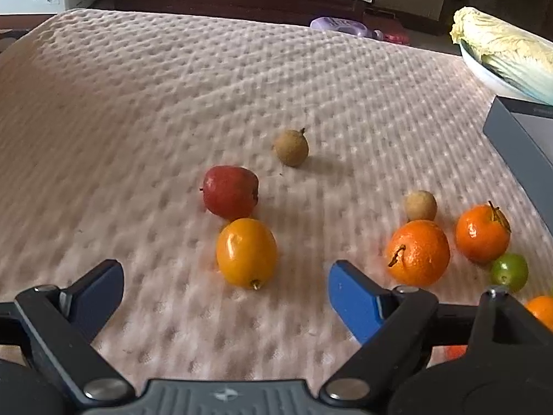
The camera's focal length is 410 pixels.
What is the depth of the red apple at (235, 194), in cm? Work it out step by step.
True size: about 3.4 cm
Opposite edges: (202, 194), (258, 194)
Size in pixels = 258 - 202 = 56 px
Distance = focal length * true size / size in pixels = 410 * 3.4 / 56 = 24.9 cm
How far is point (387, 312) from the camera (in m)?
0.098
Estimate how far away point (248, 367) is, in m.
0.183
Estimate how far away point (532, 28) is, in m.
2.301
